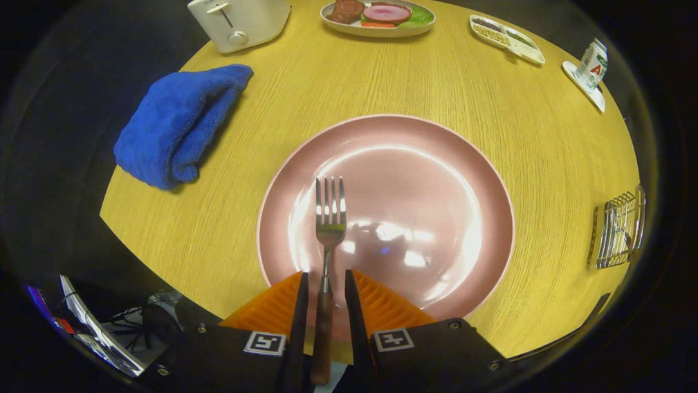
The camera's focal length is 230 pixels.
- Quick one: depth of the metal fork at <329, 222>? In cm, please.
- That's 17.5 cm.
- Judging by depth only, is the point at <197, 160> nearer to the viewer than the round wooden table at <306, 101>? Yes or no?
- Yes
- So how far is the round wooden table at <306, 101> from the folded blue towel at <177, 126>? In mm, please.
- Just about 141 mm.
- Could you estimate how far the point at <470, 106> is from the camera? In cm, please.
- 21.0 cm, roughly.
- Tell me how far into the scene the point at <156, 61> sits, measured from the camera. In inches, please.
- I'd estimate 12.9 in.
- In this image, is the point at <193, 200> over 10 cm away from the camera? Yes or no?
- Yes
